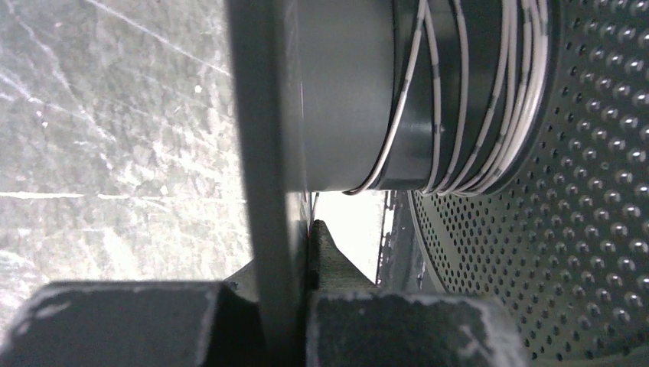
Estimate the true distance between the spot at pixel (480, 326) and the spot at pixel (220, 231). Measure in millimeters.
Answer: approximately 366 millimeters
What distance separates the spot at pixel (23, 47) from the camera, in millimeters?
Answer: approximately 300 millimeters
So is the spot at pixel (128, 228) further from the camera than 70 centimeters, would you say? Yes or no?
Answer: no
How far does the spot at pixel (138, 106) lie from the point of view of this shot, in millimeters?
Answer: approximately 331 millimeters
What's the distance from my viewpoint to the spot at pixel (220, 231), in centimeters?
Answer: approximately 37.1 centimeters
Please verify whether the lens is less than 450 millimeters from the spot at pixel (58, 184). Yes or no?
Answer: yes
